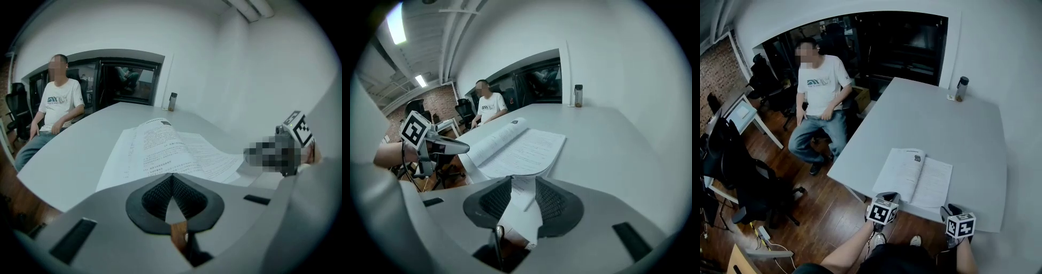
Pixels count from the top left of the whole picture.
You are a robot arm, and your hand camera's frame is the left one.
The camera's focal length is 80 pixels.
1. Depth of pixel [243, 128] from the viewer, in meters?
I'd say 0.540 meters.
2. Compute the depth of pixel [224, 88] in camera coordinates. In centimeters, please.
68.5 centimeters, roughly.
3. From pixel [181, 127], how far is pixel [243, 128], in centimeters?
roughly 55.2 centimeters
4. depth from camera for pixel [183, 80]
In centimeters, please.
Depth: 87.3 centimeters.
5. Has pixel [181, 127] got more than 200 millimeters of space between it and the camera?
yep
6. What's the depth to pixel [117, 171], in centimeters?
Close to 13.4 centimeters.
